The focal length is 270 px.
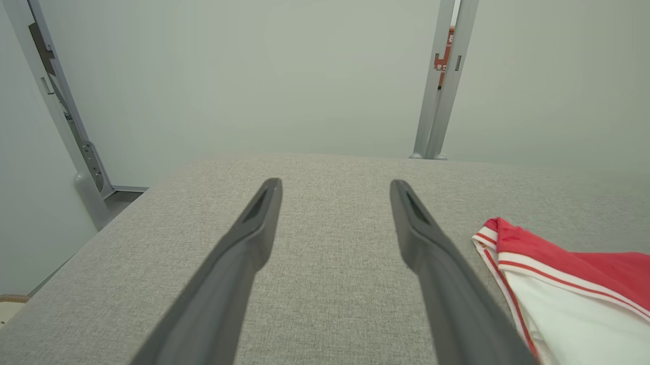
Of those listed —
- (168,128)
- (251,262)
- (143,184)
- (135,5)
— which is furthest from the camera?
(143,184)

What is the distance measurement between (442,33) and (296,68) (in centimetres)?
35.2

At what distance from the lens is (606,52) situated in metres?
0.586

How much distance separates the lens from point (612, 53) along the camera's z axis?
58.5 centimetres

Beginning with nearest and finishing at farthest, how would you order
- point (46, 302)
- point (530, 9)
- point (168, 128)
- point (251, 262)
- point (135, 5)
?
1. point (251, 262)
2. point (46, 302)
3. point (530, 9)
4. point (135, 5)
5. point (168, 128)

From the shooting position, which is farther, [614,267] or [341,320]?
[614,267]

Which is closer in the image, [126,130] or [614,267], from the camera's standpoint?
[614,267]

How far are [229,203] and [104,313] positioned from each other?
157mm

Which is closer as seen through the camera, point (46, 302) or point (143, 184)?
point (46, 302)

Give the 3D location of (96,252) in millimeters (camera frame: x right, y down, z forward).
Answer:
(-241, 75, 283)

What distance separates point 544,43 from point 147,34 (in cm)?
94.9

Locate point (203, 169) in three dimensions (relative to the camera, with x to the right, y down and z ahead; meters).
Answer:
(-0.190, -0.021, 0.426)

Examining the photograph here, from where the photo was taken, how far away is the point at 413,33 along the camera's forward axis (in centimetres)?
60.7

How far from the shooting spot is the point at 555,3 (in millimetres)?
547

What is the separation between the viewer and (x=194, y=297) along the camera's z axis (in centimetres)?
6.1

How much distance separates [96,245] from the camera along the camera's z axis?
0.964ft

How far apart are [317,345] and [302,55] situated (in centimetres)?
62.5

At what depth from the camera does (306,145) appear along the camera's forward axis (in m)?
0.774

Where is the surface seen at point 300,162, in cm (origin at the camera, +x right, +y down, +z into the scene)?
(-3.9, -3.3, 43.1)

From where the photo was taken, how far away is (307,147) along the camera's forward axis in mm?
778

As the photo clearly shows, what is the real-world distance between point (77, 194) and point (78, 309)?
1.885 feet

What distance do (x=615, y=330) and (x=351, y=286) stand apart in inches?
7.90

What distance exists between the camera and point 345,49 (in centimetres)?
63.5
